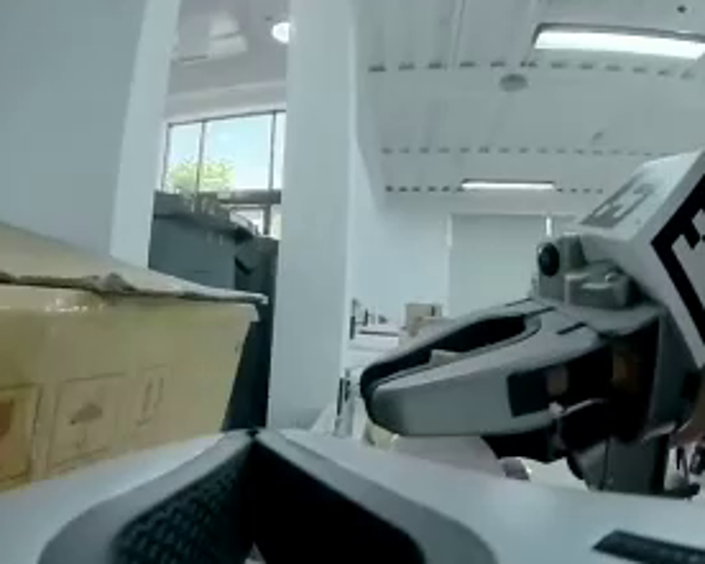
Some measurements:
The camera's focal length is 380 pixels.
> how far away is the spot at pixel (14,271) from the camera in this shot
0.17 meters
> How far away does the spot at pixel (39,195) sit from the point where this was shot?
0.49 meters
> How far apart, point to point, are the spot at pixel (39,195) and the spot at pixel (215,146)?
4.20 meters
